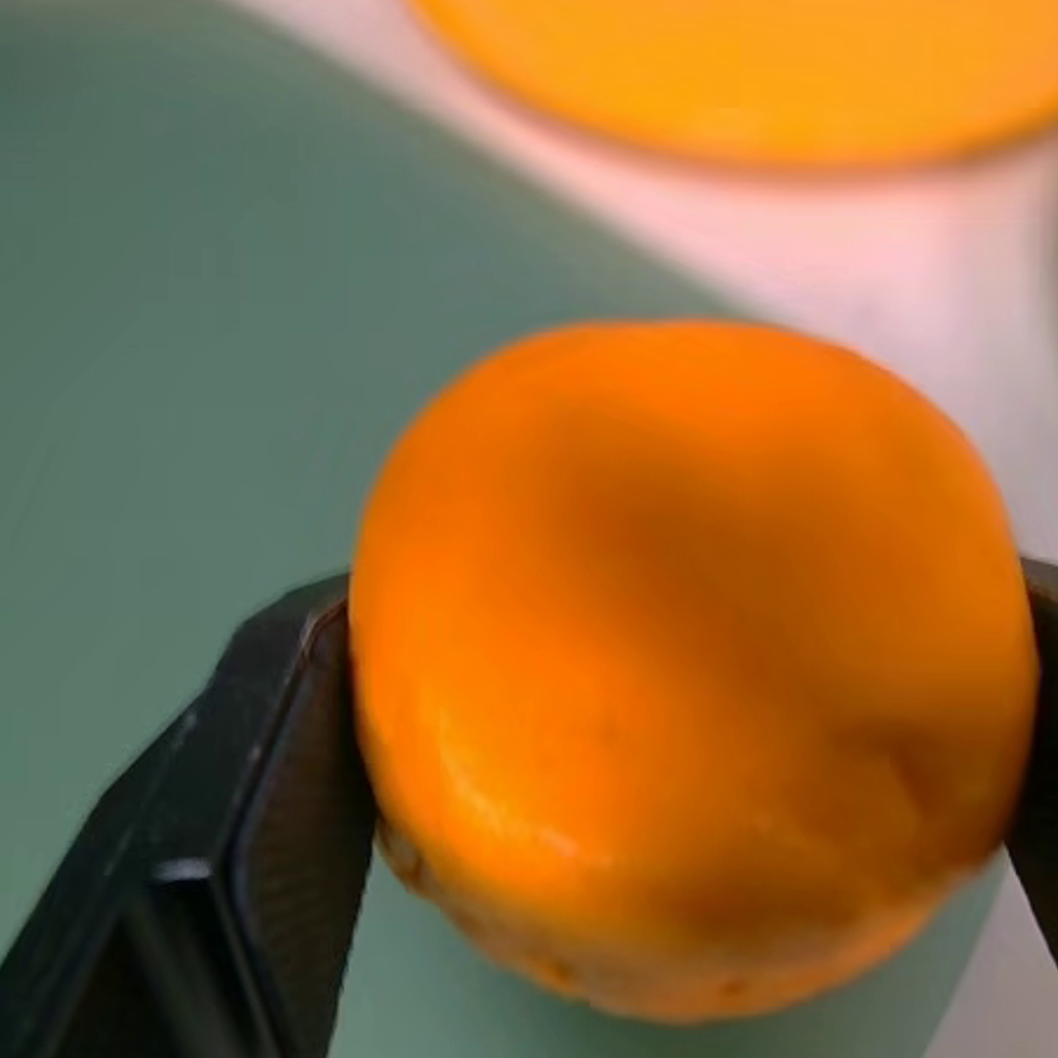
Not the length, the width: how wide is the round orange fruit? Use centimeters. 5 cm
